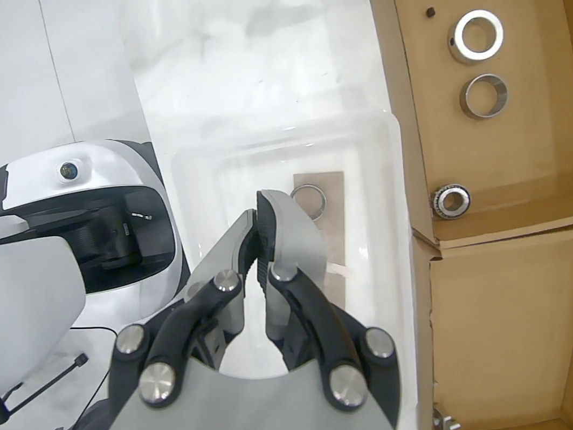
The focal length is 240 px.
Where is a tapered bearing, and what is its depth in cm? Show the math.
Position in the image: (451, 202)
Edge pixels: (451, 184), (451, 219)
Apparent size = 219 - 184 = 35 px
Physical size ≈ 4.2 cm
Distance = focal length × physical size / apparent size = 240 × 4.2 / 35 = 28.8 cm
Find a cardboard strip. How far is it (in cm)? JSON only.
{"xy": [335, 259], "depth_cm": 32.4}
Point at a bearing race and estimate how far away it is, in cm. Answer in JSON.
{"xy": [486, 95], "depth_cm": 26.2}
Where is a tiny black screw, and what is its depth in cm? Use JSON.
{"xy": [430, 12], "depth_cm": 25.1}
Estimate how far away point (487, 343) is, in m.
0.315
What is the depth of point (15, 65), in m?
0.951
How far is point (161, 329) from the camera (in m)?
0.068
